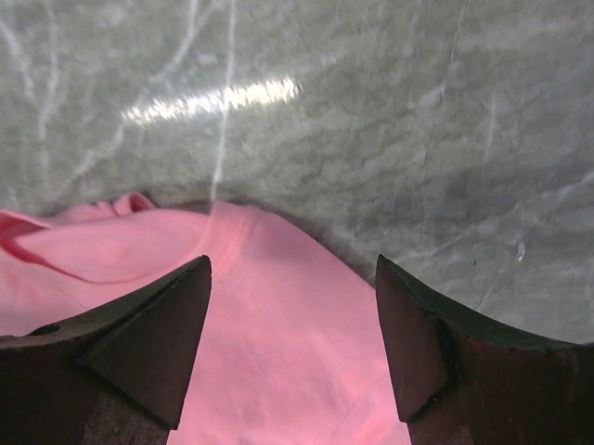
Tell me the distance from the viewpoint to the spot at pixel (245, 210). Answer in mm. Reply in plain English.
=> From the lens, the spot at pixel (245, 210) is about 179 millimetres away.
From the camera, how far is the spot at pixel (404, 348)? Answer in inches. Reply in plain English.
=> In camera coordinates, the spot at pixel (404, 348) has a depth of 4.1 inches.
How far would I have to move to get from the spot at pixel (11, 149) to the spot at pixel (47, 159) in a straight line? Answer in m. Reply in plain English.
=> Measured point to point, the spot at pixel (11, 149) and the spot at pixel (47, 159) are 0.025 metres apart.
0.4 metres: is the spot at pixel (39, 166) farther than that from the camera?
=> nope
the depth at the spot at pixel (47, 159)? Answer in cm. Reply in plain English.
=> The camera is separated from the spot at pixel (47, 159) by 21.0 centimetres.
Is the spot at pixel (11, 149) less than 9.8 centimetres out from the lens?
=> nope
